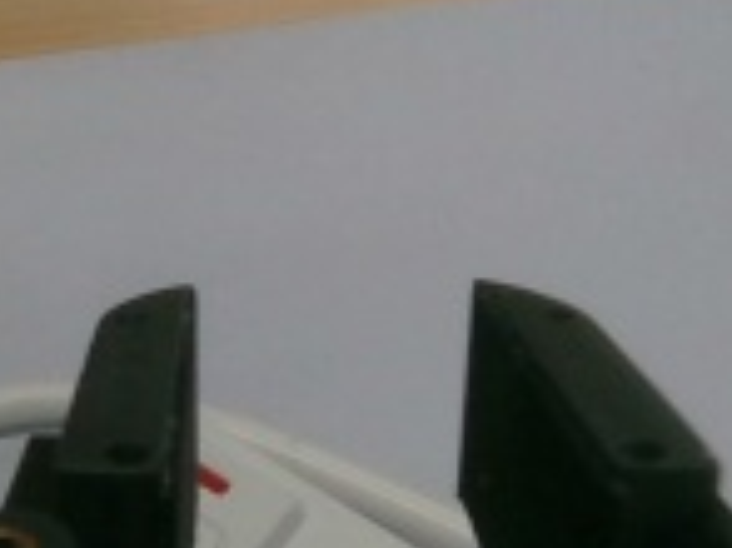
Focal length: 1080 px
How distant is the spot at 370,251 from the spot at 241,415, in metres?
approximately 0.06 metres

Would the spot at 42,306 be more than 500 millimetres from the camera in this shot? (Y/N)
N

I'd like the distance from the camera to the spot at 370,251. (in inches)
approximately 10 inches

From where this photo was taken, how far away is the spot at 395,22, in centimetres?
approximately 32 centimetres

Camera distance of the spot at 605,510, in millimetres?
approximately 78 millimetres

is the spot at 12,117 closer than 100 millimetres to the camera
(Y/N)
N

